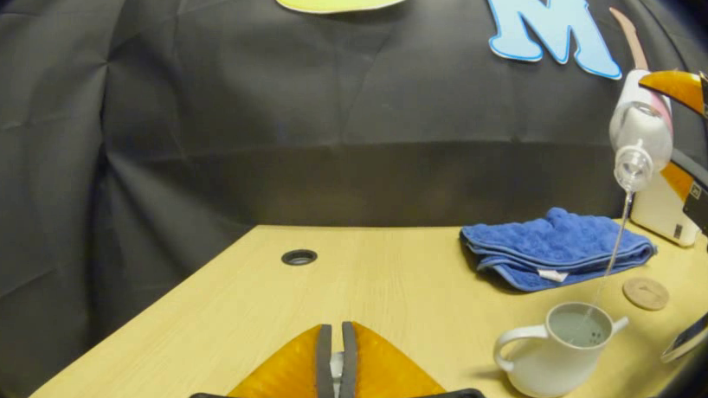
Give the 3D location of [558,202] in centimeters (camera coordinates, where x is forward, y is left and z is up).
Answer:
(49.0, -45.2, -0.4)

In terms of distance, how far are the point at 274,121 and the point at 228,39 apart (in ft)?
0.780

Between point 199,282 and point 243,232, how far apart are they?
10.21 inches

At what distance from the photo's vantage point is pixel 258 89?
483 mm

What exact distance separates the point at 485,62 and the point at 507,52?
6.5cm

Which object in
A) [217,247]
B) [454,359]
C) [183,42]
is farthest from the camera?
[217,247]

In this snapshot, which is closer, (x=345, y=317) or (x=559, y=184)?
(x=345, y=317)

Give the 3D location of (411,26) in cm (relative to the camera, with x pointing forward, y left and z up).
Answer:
(43.2, -11.8, 37.9)

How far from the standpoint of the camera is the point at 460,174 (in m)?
0.503

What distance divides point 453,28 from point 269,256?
1.976 ft

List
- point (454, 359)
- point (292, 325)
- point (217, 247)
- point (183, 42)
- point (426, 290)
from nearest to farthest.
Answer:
point (454, 359), point (292, 325), point (426, 290), point (183, 42), point (217, 247)

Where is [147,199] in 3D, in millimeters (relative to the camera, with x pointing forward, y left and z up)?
(518, 480, 2)

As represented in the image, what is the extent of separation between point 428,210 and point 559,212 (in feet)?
0.867

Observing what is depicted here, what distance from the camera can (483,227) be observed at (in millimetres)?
422

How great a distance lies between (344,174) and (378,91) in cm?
19.2

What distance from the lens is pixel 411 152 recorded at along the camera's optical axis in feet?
1.646

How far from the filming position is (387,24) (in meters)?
0.436

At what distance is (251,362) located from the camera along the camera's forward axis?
0.655 feet

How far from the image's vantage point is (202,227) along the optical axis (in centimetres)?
58.2

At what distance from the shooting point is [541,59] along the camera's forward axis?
41.0 centimetres

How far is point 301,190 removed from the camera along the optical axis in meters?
0.548

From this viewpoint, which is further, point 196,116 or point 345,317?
point 196,116

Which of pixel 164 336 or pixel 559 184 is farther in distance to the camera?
pixel 559 184
